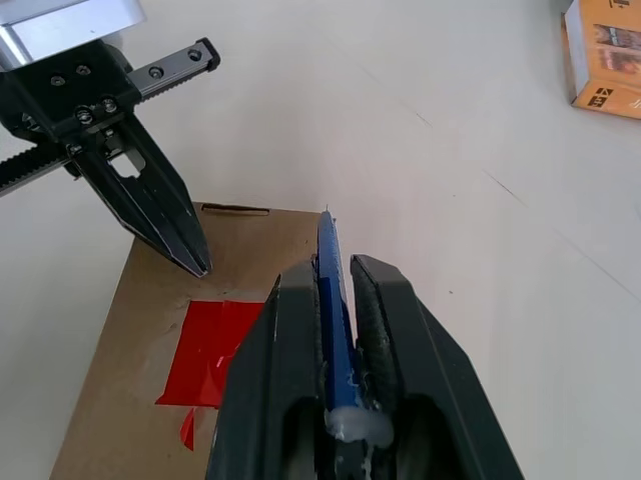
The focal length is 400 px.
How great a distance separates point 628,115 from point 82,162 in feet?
1.382

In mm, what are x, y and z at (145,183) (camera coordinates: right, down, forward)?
(-73, -24, 170)

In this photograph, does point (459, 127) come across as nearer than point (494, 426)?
No

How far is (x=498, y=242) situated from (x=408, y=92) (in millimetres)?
157

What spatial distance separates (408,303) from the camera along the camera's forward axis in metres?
0.072

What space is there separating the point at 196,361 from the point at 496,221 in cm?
22.3

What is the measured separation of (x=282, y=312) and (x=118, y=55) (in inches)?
6.11

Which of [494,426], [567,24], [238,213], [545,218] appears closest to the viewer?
[494,426]

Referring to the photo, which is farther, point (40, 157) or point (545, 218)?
point (545, 218)

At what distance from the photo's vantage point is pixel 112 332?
17.1 cm

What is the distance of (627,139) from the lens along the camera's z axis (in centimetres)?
33.4

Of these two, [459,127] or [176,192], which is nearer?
[176,192]

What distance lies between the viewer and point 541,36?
0.402 m

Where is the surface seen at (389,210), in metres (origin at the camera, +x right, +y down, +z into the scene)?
(0.053, -0.020, 0.281)

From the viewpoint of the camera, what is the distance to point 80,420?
0.152m

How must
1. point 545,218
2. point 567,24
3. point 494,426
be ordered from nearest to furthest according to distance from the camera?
1. point 494,426
2. point 545,218
3. point 567,24

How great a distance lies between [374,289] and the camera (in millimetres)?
75

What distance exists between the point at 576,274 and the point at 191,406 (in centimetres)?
25.3

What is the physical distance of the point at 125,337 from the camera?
0.171 m

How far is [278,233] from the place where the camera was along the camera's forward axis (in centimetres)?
20.0

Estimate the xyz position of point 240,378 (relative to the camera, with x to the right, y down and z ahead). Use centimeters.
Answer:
(-1.2, 2.2, 6.2)

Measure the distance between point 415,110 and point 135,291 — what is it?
26.4 cm

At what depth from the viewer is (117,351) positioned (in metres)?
0.168
